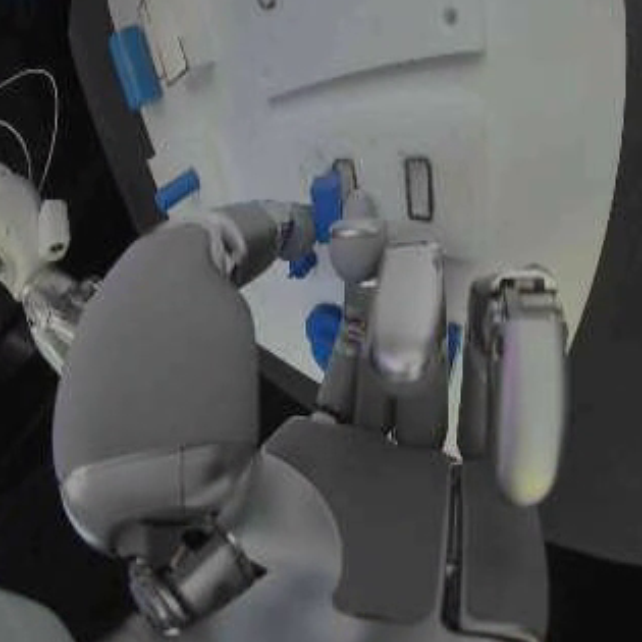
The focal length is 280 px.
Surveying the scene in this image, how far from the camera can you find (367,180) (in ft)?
0.39

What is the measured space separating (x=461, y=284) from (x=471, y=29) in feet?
0.30

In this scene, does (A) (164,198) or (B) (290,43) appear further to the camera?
(A) (164,198)

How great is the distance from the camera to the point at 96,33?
0.20 metres

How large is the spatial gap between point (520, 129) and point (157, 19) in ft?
0.71

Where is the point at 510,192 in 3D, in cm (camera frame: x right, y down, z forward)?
(7.6, -3.7, 9.0)

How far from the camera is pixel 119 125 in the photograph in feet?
0.90

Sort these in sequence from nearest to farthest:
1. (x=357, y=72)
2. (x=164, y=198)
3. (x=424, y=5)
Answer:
(x=424, y=5), (x=357, y=72), (x=164, y=198)

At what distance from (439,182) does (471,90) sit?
0.03m

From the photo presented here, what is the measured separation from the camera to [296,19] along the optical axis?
8.9 cm

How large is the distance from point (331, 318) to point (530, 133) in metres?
0.15

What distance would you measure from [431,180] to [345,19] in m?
0.06

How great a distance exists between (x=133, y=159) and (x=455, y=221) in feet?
1.28

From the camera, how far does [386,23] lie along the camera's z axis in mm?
74

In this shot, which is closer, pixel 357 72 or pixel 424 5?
pixel 424 5

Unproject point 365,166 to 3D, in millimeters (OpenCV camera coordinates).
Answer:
(21, -55, 115)

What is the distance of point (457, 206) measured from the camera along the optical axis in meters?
0.10

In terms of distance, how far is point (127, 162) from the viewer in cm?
31.2

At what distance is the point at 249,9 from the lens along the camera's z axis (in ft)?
0.31

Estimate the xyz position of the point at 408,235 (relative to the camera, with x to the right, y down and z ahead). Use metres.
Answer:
(0.041, -0.031, 0.121)

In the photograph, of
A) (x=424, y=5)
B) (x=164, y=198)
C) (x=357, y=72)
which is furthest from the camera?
(x=164, y=198)

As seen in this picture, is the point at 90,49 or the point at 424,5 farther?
the point at 90,49

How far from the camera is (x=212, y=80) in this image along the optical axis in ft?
0.46
